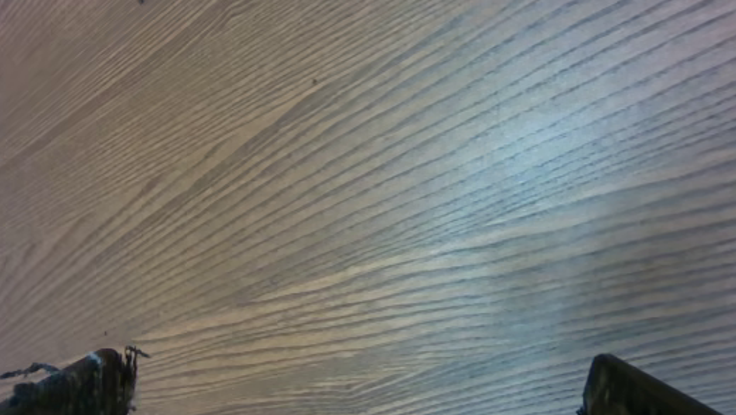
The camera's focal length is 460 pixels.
Find the depth of the spot at [391, 275].
(a) 105.0 centimetres
(b) 44.7 centimetres
(c) 29.2 centimetres
(d) 68.5 centimetres

c

In this picture, how far from the camera is the spot at [681, 166]?
(a) 15.1 centimetres
(b) 22.6 centimetres
(c) 10.1 centimetres

b

How far does the camera sit from the spot at [462, 20]?
(a) 15.5 centimetres
(b) 26.9 centimetres

b

Please report the distance between the lens and the spot at [121, 337].
(a) 79.9 centimetres
(b) 20.1 centimetres
(c) 40.1 centimetres

c

Depth reading at the spot at [466, 276]?
(a) 12.5 centimetres
(b) 27.2 centimetres

b

i need the depth for the spot at [173, 388]
(a) 66.2 centimetres
(b) 37.5 centimetres

b

How long would a straight line from the spot at [462, 20] to the spot at [466, 276] be?
(a) 22.3 centimetres
(b) 15.0 centimetres

b

Checking: how far is the spot at [293, 89] from my camera right now?
(a) 31.8 centimetres
(b) 17.8 centimetres

a

